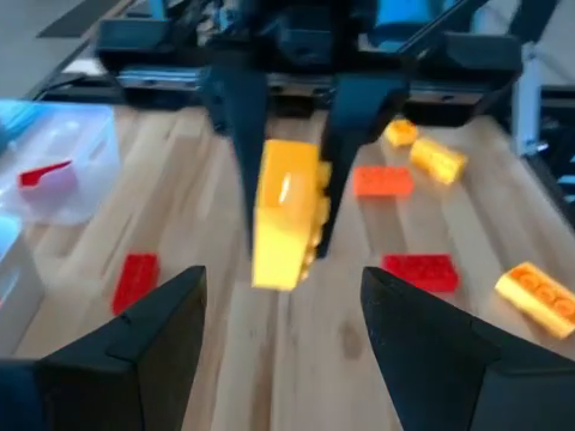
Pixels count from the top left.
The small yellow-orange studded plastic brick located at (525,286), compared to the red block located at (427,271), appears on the right side in the image.
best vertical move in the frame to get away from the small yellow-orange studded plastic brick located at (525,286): up
